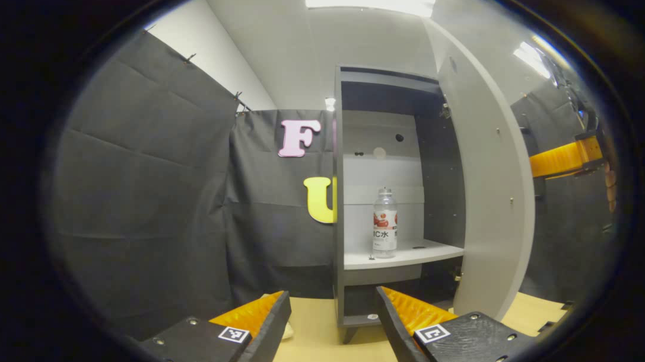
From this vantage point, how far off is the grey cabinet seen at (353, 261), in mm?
Roughly 418 millimeters.

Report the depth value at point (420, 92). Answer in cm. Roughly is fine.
Around 51 centimeters.

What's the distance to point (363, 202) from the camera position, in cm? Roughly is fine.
It's 67 centimeters away.

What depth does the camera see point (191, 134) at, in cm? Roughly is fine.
Approximately 81 centimeters.

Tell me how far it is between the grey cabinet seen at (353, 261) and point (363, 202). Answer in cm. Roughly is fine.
They're about 30 centimeters apart.

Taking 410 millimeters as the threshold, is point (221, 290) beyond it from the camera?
yes

